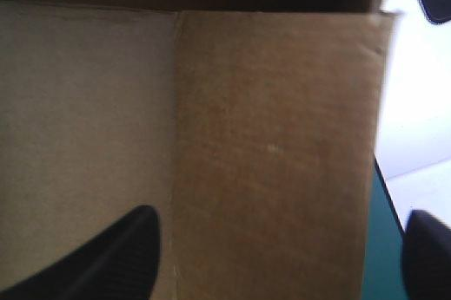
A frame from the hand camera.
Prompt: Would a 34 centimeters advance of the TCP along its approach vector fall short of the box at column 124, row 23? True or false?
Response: false

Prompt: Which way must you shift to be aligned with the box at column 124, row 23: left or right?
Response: left

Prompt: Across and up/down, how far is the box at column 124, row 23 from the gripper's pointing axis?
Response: left: 9.4 centimeters; up: 3.9 centimeters

